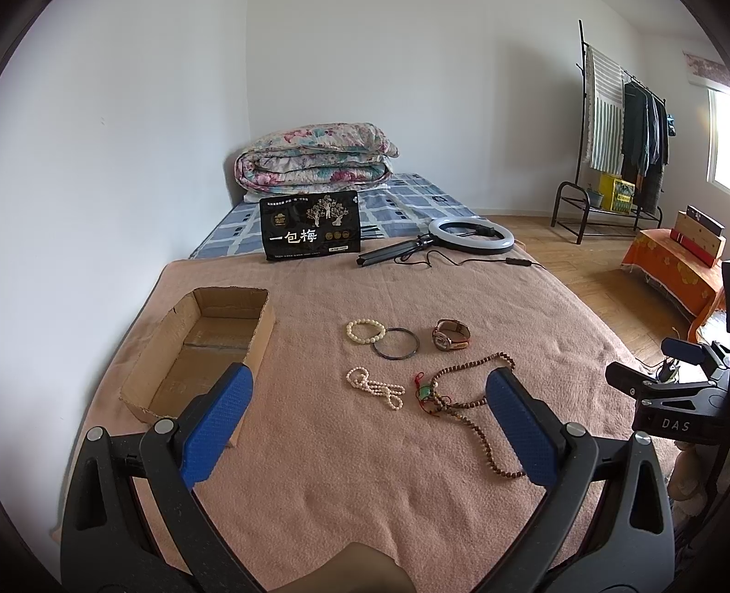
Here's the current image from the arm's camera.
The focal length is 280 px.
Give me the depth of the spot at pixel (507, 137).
1603 mm
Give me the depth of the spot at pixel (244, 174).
1095 mm
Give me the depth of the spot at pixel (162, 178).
588 mm
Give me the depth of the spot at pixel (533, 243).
1529 mm
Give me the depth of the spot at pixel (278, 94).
1304 mm
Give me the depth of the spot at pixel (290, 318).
488 mm
